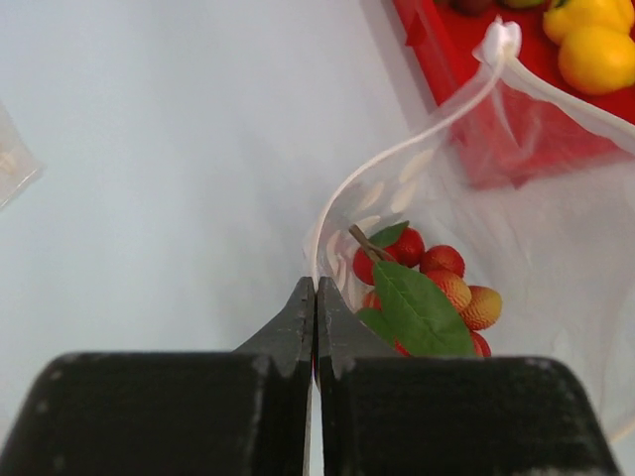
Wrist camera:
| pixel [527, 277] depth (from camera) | 388 mm. |
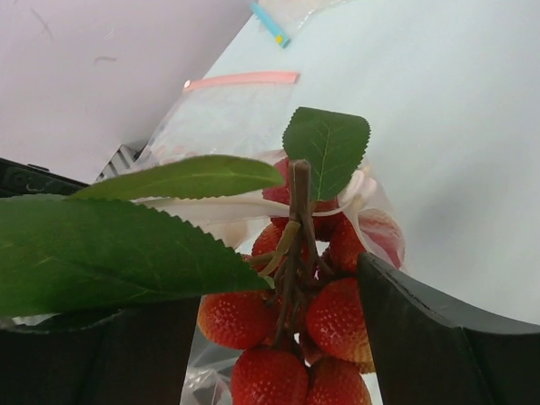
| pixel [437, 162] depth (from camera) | 326 mm. |
